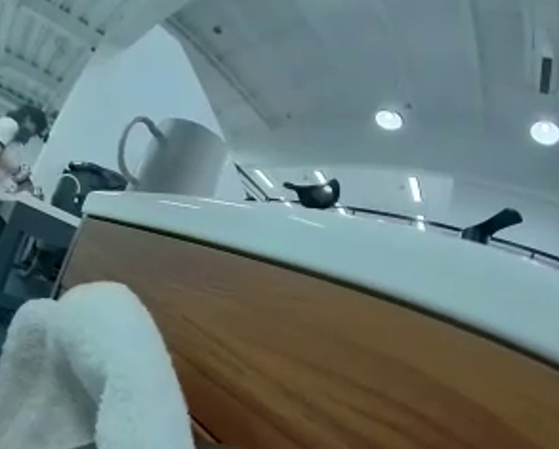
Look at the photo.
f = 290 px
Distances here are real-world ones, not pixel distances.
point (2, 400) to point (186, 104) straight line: 4693 mm.
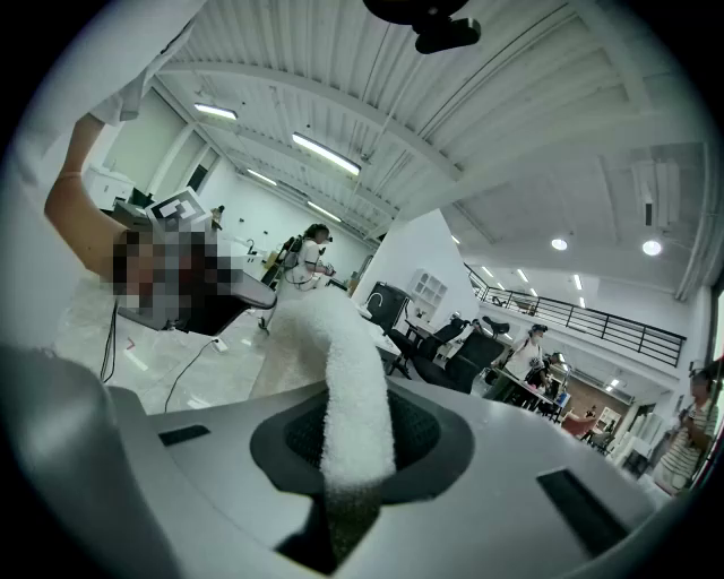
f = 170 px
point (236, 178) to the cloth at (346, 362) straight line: 8211 mm.
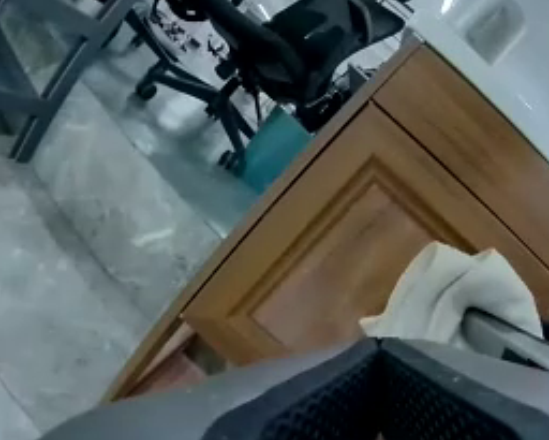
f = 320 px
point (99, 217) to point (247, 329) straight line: 709 mm.
